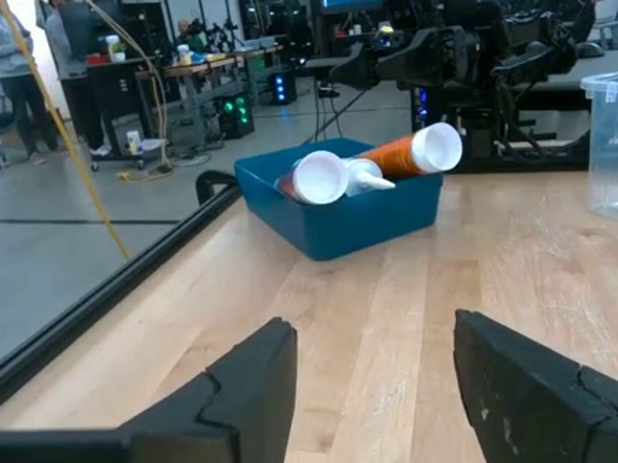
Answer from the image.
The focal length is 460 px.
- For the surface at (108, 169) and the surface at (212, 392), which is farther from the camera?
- The surface at (108, 169) sits farther back.
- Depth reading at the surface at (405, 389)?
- About 305 millimeters.
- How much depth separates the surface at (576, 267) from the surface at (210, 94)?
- Approximately 4421 millimeters.
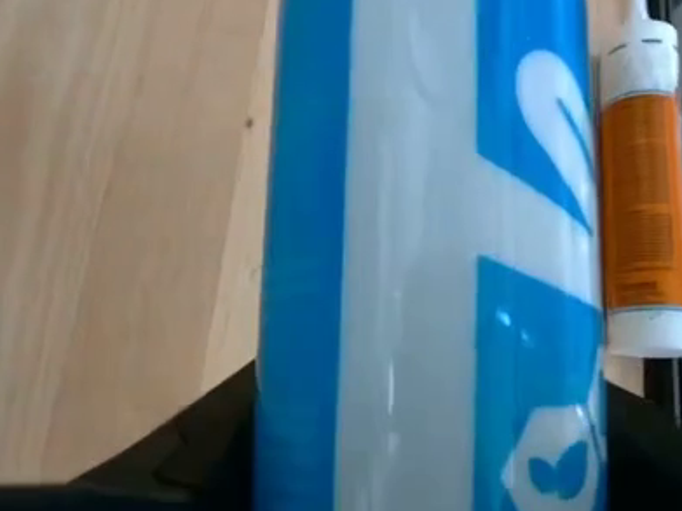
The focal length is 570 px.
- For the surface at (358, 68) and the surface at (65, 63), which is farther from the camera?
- The surface at (65, 63) sits farther back.
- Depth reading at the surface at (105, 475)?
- About 59 millimeters.
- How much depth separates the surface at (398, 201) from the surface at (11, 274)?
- Approximately 104 millimeters.
